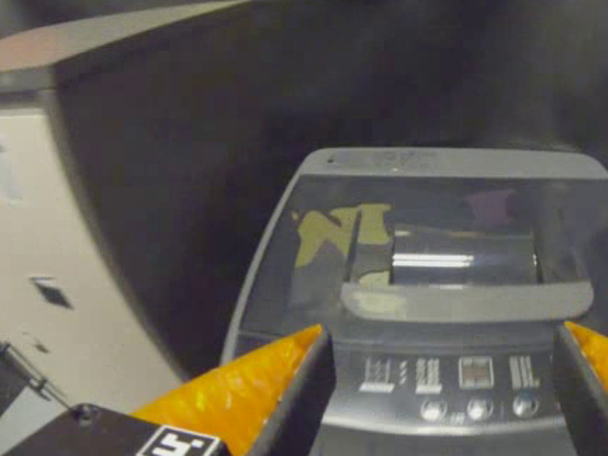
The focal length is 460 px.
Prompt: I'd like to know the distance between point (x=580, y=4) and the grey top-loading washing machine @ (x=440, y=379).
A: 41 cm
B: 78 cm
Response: B

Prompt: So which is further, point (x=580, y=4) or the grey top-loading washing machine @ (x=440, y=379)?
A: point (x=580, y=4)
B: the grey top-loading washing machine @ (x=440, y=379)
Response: A

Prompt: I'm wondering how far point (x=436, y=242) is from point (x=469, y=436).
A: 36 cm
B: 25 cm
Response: B

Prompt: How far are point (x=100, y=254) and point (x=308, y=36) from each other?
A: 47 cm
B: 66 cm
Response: B

